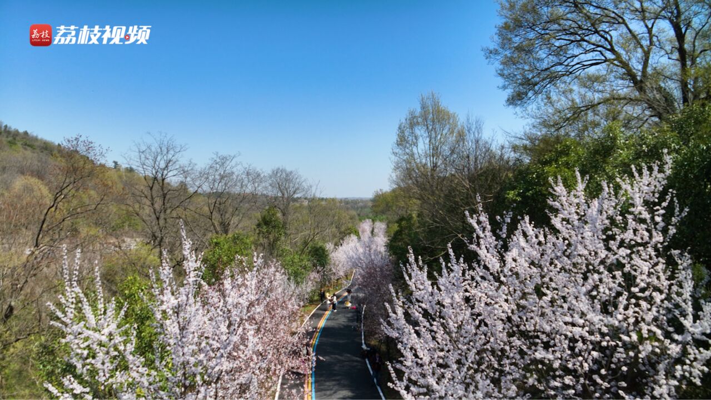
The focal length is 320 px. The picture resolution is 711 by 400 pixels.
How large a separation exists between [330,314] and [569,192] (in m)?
21.2

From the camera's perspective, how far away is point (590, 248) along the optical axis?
15.5 feet

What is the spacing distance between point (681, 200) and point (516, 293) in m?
3.54

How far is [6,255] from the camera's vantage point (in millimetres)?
10125

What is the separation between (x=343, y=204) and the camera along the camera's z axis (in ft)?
205

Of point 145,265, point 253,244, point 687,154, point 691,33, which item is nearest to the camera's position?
point 687,154

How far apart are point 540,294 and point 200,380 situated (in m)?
6.37

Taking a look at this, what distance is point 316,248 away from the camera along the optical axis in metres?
32.3

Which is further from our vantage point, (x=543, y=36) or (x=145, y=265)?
(x=145, y=265)

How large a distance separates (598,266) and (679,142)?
4.22 meters

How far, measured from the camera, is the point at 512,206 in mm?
9320

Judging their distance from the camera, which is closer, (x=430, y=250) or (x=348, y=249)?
(x=430, y=250)

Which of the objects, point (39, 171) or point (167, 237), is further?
point (39, 171)

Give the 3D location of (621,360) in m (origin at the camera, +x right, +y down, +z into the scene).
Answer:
(3.67, 2.21, 4.42)

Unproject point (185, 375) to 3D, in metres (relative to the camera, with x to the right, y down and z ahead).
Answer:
(-2.33, 2.41, 4.41)

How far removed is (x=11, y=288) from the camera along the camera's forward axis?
997 cm

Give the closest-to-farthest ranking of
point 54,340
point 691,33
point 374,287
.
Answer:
point 54,340 → point 691,33 → point 374,287

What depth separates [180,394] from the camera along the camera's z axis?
15.3 feet

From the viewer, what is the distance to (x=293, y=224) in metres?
36.6

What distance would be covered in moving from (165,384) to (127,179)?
100ft

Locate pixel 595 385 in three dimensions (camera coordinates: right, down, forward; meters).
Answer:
(3.90, 3.01, 5.20)

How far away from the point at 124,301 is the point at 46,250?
19.5 feet

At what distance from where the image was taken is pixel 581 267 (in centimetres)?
490
